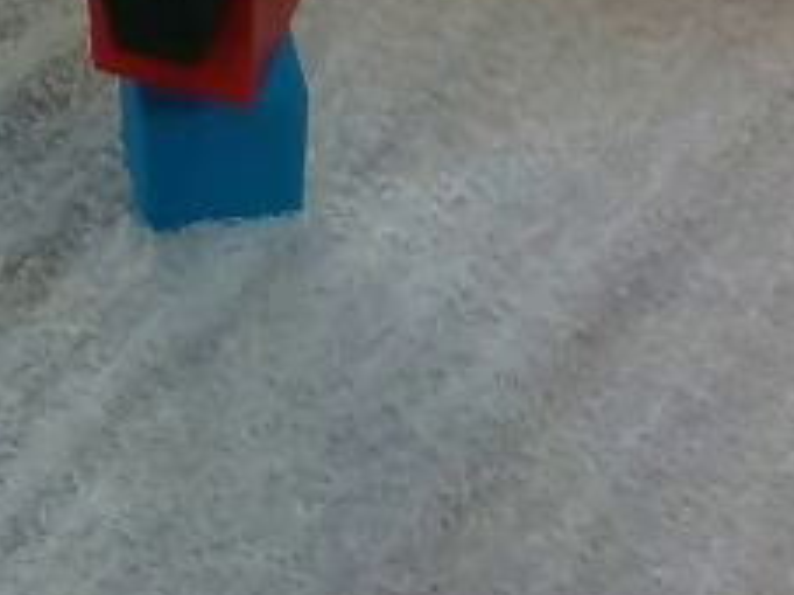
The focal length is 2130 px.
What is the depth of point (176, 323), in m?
0.451
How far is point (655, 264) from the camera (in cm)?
46.2
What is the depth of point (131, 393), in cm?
43.9
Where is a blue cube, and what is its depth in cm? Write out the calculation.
Position in the image: (208, 159)
Edges: (125, 155), (305, 123)
Apparent size = √((305 − 125)² + (155 − 123)²) = 183 px
True size ≈ 3.9 cm
Distance from the camera = focal length × true size ÷ apparent size = 2130 × 3.9 ÷ 183 = 45.4 cm
